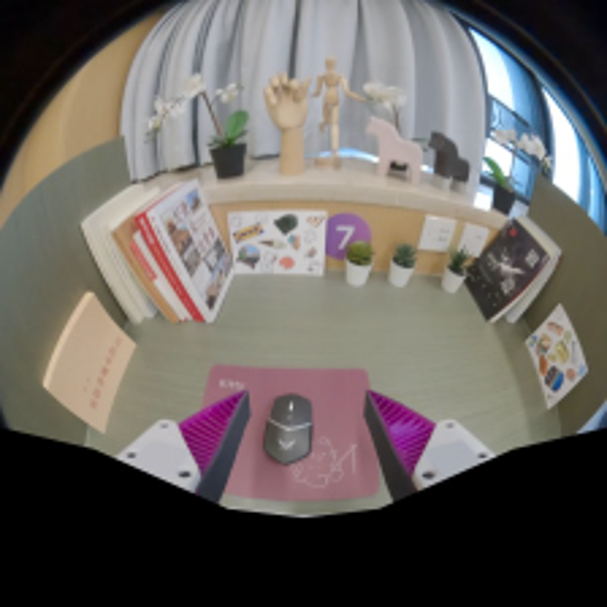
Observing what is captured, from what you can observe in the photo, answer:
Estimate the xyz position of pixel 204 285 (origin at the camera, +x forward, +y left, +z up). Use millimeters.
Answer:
(427, 191, 32)

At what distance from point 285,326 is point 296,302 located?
0.068 meters

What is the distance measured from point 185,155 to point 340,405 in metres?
0.755

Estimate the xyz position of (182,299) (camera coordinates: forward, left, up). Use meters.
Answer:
(0.408, 0.229, 0.006)

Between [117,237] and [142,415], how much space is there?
307 mm

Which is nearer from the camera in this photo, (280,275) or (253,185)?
(253,185)

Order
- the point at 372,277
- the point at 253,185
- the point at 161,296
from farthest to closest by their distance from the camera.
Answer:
the point at 372,277, the point at 253,185, the point at 161,296

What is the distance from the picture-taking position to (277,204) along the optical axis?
0.464 m

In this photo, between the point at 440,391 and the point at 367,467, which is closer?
the point at 367,467

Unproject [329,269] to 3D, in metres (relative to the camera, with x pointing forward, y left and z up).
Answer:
(0.569, -0.061, 0.080)

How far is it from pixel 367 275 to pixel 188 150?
0.630 m

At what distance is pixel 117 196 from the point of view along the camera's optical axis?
1.106 feet

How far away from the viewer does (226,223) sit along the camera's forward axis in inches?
19.33

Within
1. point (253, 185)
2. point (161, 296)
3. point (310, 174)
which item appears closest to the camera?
point (161, 296)

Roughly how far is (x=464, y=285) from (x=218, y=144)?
714 mm

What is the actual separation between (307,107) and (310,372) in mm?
518

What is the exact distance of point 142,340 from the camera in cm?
41.0

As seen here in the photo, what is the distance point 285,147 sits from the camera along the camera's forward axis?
0.428m

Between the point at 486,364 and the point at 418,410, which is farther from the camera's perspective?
the point at 486,364

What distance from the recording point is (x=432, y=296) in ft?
1.662

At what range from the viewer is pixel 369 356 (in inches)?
15.61

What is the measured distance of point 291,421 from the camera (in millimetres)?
282

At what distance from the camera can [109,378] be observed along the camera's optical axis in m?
0.311
